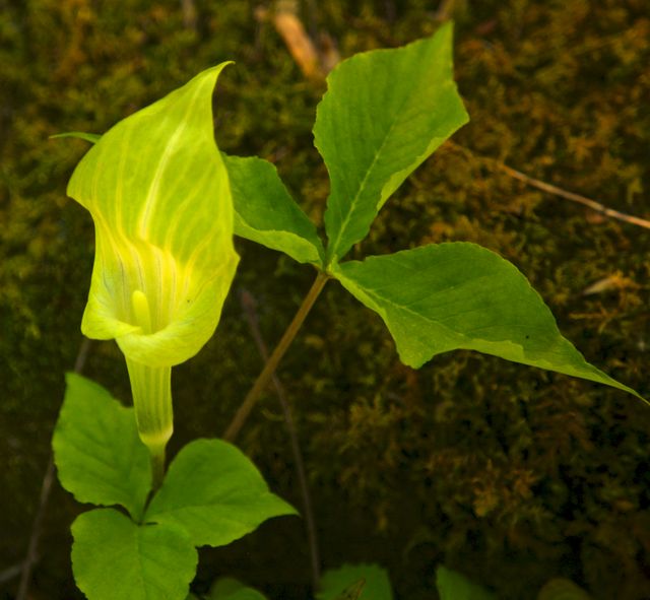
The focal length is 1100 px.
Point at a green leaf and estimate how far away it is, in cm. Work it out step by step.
Pixel: (464, 307)
Edges: (336, 267), (635, 392)
Size in pixels = √((635 - 336)² + (392 - 267)²) = 324 px
Real size ≈ 8.1 cm
Depth = focal length · real size / size in pixels = 1100 · 8.1 / 324 = 27.5 cm
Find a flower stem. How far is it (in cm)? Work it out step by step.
Pixel: (274, 358)
Edges: (225, 440), (325, 273)
Size in pixels = √((325 - 225)² + (440 - 273)²) = 195 px
Real size ≈ 5.7 cm
Depth = focal length · real size / size in pixels = 1100 · 5.7 / 195 = 32.2 cm
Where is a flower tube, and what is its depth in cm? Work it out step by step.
Pixel: (159, 243)
Edges: (156, 480), (166, 96)
Size in pixels = √((166 - 156)² + (480 - 96)²) = 384 px
Real size ≈ 8.9 cm
Depth = focal length · real size / size in pixels = 1100 · 8.9 / 384 = 25.5 cm
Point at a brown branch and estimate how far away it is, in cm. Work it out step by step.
Pixel: (293, 437)
Edges: (248, 292), (317, 587)
Size in pixels = √((317 - 248)² + (587 - 292)²) = 303 px
Real size ≈ 9.9 cm
Depth = focal length · real size / size in pixels = 1100 · 9.9 / 303 = 35.9 cm
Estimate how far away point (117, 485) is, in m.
0.316
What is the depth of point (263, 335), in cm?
36.8
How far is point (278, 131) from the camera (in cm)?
38.8
